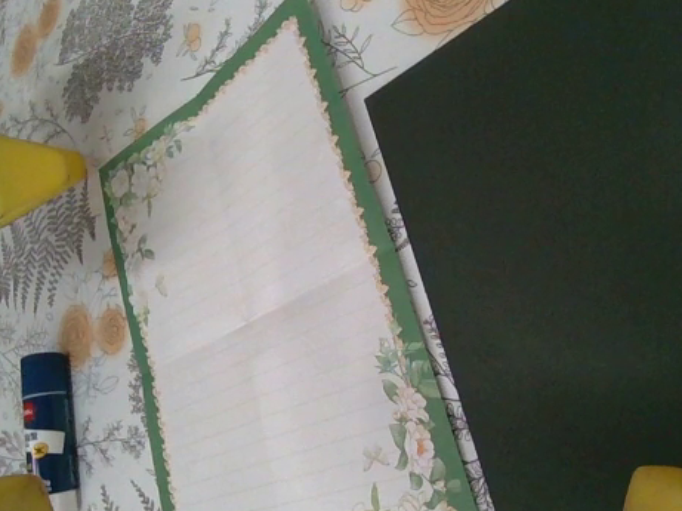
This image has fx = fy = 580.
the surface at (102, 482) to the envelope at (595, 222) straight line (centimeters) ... 29.2
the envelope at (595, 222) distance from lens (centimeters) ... 17.7
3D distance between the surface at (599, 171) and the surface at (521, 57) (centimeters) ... 4.9
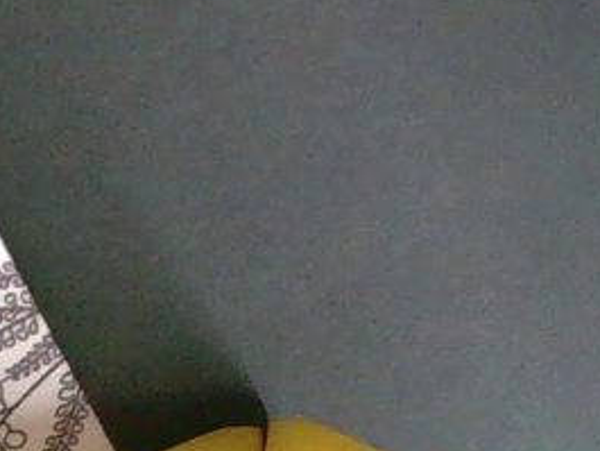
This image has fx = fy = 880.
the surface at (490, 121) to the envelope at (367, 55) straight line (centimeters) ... 1.9
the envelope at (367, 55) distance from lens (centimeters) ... 9.4
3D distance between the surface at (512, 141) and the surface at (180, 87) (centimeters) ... 4.3
